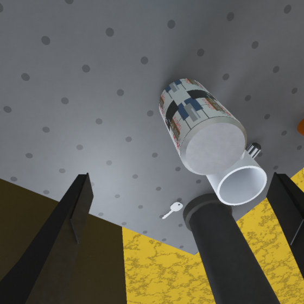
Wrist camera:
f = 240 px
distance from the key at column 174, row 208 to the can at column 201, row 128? 25.5 cm
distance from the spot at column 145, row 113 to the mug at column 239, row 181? 16.5 cm
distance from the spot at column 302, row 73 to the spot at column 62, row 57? 31.5 cm
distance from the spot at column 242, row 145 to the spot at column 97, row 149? 20.2 cm
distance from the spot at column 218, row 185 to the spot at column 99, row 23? 23.0 cm
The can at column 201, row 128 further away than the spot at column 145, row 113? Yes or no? no
